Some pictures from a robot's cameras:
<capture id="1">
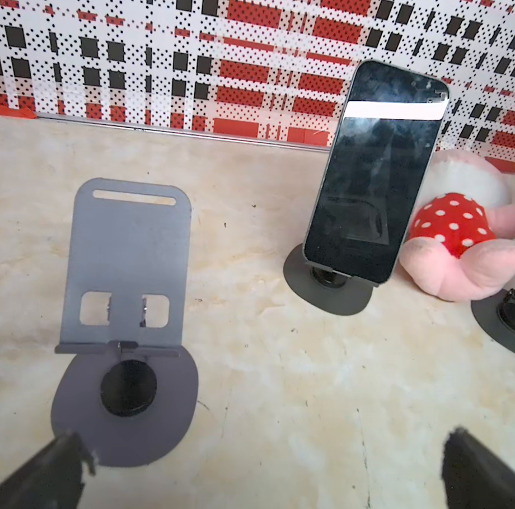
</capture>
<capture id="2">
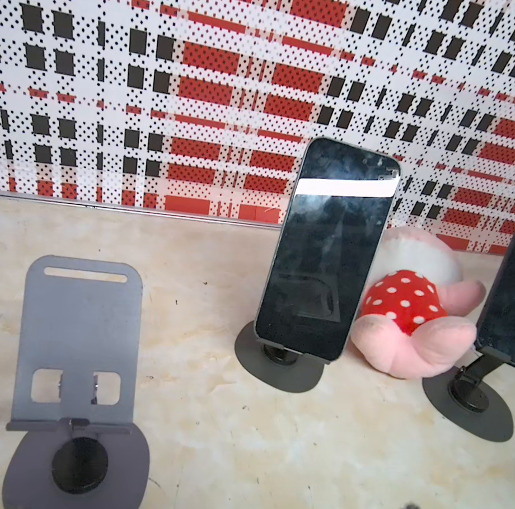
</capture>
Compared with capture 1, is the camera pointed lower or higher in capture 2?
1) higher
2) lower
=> 1
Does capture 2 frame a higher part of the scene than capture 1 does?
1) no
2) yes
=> 2
